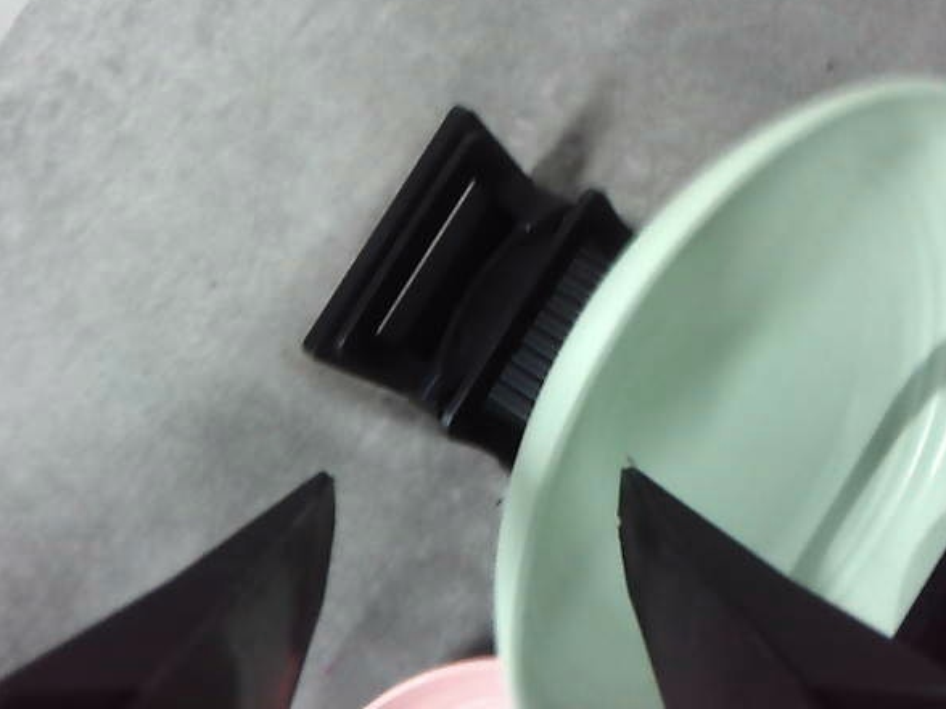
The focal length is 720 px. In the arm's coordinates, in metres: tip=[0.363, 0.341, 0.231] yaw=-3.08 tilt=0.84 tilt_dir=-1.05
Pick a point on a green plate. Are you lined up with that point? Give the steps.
Green plate: at (773, 351)
Spot straight below the gripper: (516, 505)
Error right in the image ≈ 0.045 m
Error up in the image ≈ 0.046 m
Image right, in the arm's axes = (cos(yaw), sin(yaw)) = (cos(-3.08), sin(-3.08)) = (-0.998, -0.062)
Image up, in the arm's axes = (-sin(yaw), cos(yaw)) = (0.062, -0.998)
Move = error right * image right + error up * image up = 0.045 * (-0.998, -0.062) + 0.046 * (0.062, -0.998) = (-0.042, -0.049) m
Goal = tip + move = (0.363, 0.341) + (-0.042, -0.049) = (0.321, 0.292) m
Distance to move = sqrt((-0.042)^2 + (-0.049)^2) = 0.065 m
Lined up (within 0.02 m)? 0.065 >= 0.02, so no
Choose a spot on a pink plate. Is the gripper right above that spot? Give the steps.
Pink plate: at (468, 684)
Spot straight below the gripper: (516, 505)
Error right in the image ≈ -0.081 m
Error up in the image ≈ -0.047 m
Image right, in the arm's axes = (cos(yaw), sin(yaw)) = (cos(-3.08), sin(-3.08)) = (-0.998, -0.062)
Image up, in the arm's axes = (-sin(yaw), cos(yaw)) = (0.062, -0.998)
Move = error right * image right + error up * image up = -0.081 * (-0.998, -0.062) + (-0.047) * (0.062, -0.998) = (0.078, 0.052) m
Goal = tip + move = (0.363, 0.341) + (0.078, 0.052) = (0.441, 0.393) m
Distance to move = sqrt(0.078^2 + 0.052^2) = 0.094 m
Lined up (within 0.02 m)? 0.094 >= 0.02, so no
